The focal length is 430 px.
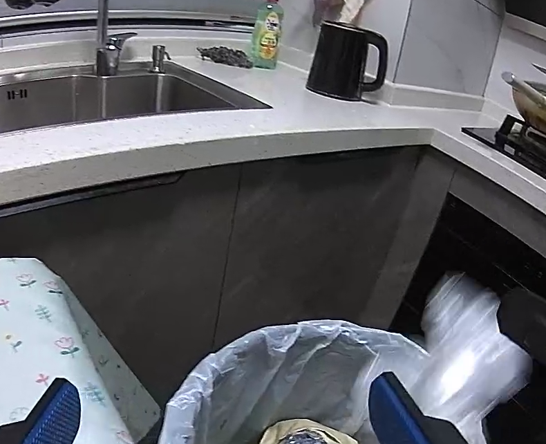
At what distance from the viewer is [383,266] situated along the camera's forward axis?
110.4 cm

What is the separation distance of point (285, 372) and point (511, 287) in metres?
0.689

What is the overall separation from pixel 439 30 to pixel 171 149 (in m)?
0.841

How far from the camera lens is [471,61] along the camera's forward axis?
3.795ft

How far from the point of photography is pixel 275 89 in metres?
0.879

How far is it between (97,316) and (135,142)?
0.273 metres

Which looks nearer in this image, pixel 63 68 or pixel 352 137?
pixel 352 137

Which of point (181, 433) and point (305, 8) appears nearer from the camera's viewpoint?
point (181, 433)

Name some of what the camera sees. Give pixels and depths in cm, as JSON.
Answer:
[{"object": "black kettle", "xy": [345, 62], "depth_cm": 88.0}, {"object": "beige pouch", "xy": [331, 442], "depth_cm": 36.3}, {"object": "sink", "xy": [82, 104], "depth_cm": 86.0}, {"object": "green soap bottle", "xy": [267, 32], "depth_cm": 103.0}]

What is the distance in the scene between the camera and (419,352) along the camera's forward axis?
0.347 meters

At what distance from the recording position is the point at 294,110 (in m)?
0.755

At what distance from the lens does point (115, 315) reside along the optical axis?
61.1 centimetres

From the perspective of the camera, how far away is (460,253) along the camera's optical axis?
92.2 centimetres

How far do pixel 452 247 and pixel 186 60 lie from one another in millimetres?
790

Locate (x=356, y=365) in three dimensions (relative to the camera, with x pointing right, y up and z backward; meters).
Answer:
(0.081, -0.132, -0.377)

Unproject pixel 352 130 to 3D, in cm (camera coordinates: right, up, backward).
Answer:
(14.1, 16.1, -72.6)

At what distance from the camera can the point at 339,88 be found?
907 mm
